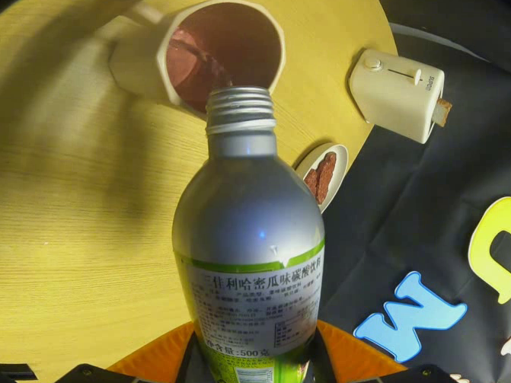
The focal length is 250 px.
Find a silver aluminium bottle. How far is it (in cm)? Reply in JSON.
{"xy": [249, 245], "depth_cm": 7.8}
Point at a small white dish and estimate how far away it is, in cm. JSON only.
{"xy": [339, 165], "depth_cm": 52.8}
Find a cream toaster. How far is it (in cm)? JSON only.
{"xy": [396, 94], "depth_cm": 30.3}
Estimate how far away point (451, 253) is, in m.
0.548
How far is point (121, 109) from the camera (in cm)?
17.8
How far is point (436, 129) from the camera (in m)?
0.548
